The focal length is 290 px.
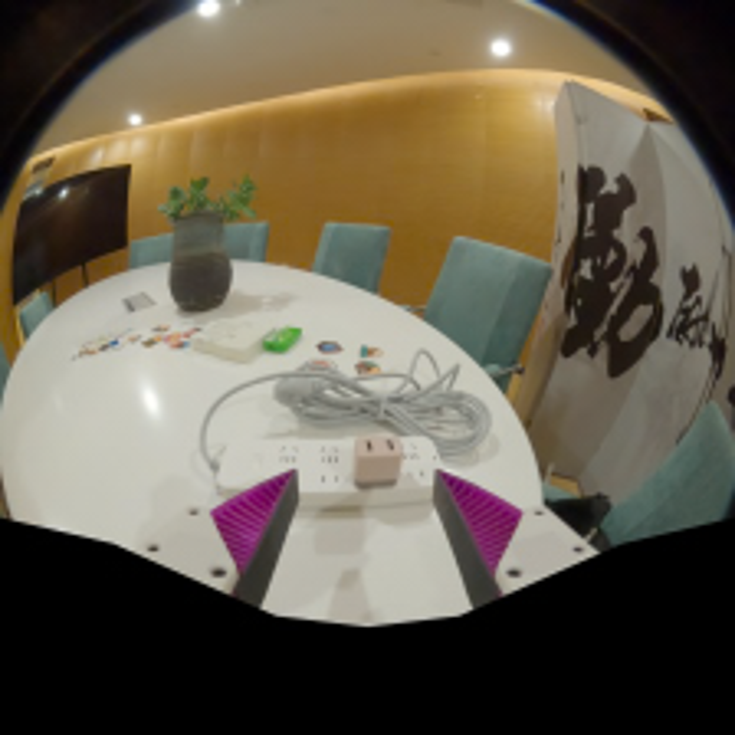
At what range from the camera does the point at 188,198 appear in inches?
22.12

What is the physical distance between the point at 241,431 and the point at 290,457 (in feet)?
0.345

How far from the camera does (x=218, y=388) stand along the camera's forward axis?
0.410 m

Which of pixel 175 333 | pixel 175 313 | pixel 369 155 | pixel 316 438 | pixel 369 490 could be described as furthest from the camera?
pixel 369 155

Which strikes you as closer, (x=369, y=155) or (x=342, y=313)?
(x=342, y=313)

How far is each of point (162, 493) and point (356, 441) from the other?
0.227m

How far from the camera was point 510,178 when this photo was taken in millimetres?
1686

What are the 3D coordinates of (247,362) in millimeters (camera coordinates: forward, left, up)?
(487, 216, 7)

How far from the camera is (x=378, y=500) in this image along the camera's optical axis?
253mm

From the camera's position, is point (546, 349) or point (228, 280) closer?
point (228, 280)

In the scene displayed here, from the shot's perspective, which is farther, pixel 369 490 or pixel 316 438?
pixel 316 438

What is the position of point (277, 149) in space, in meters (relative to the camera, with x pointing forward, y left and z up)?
(2.531, 1.073, 2.574)

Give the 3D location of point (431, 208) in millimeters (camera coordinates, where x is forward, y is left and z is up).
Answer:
(2266, -573, 1424)

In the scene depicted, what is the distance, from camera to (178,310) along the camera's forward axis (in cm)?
72.0

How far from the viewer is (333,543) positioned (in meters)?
0.221

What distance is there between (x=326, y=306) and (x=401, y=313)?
21.3 cm

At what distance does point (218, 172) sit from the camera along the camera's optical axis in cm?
255.8

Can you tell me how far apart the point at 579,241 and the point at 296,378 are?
993 millimetres

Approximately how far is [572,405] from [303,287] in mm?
1159

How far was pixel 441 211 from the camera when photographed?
222.5 centimetres

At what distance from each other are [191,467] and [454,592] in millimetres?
301

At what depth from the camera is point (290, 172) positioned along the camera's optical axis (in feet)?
8.780

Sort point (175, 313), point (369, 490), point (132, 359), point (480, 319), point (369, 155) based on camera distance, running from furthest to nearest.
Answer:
point (369, 155)
point (480, 319)
point (175, 313)
point (132, 359)
point (369, 490)
